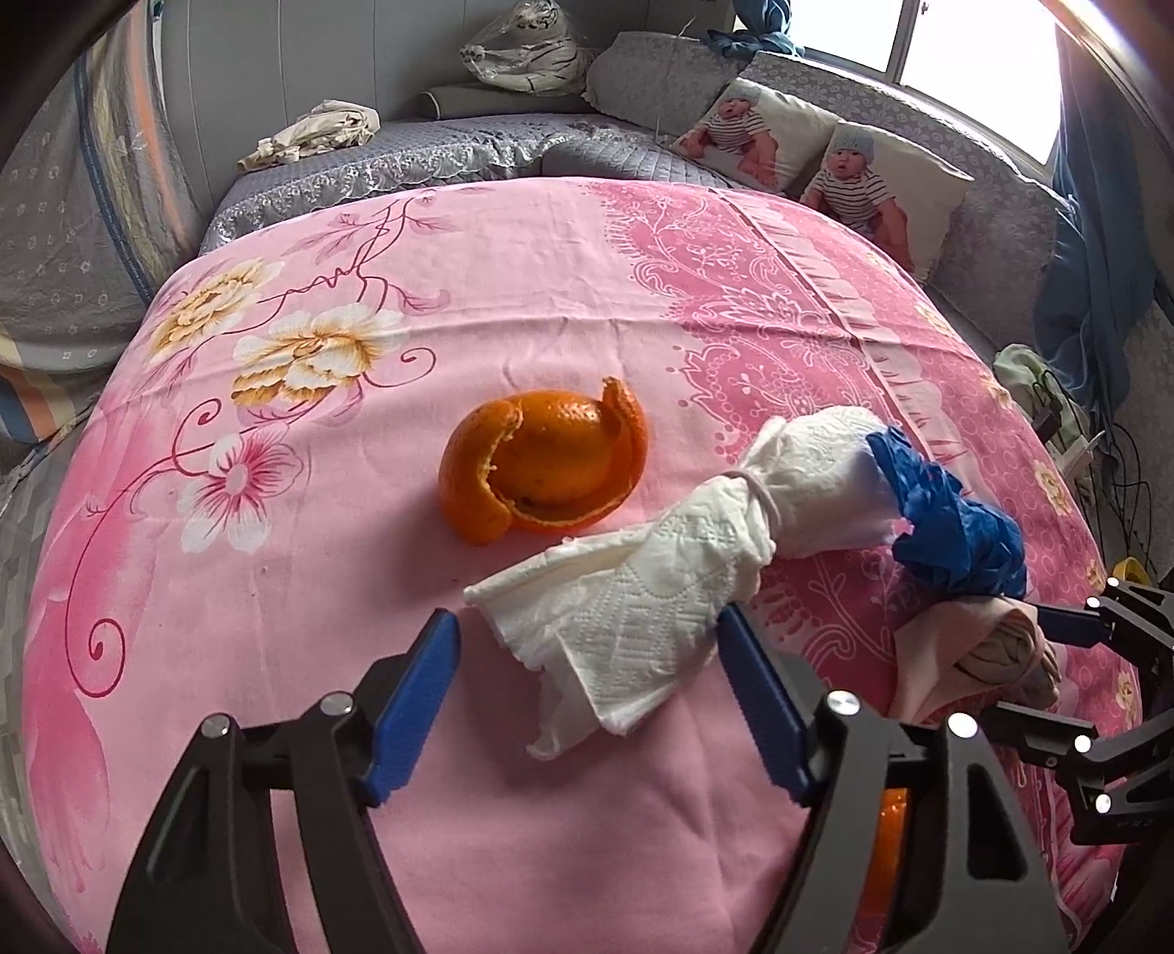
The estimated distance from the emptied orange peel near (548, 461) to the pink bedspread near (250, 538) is 0.115 m.
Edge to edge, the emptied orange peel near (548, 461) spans 0.044 m.
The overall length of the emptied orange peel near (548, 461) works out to 0.066 m.
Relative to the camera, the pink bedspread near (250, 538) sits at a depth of 0.132 m.
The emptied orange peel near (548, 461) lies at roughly 0.134 m from the camera.
